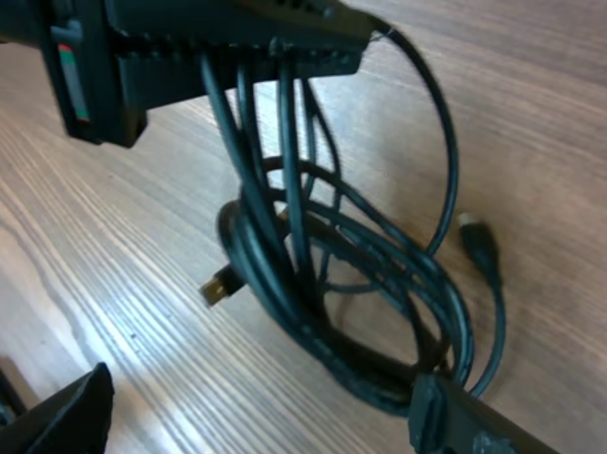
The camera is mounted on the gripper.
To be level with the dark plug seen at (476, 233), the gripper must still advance 7.4 in.
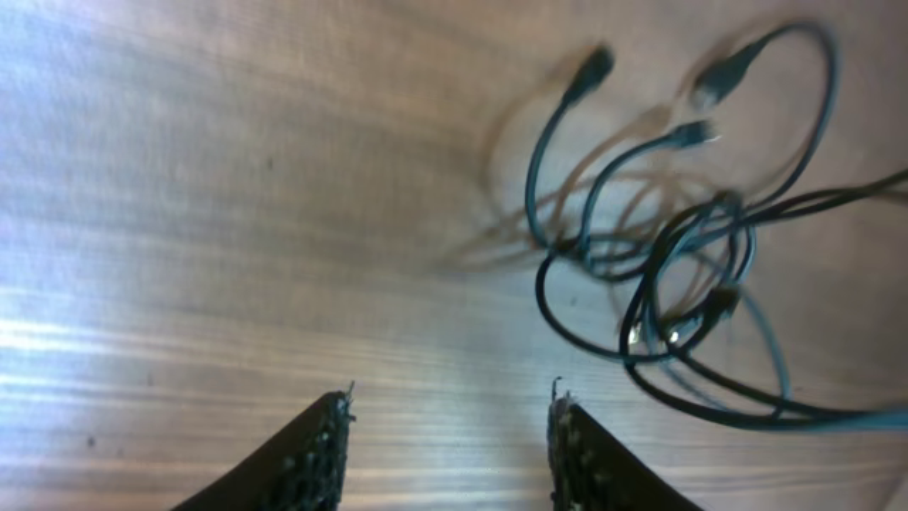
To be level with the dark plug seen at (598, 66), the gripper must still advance 8.7 in.
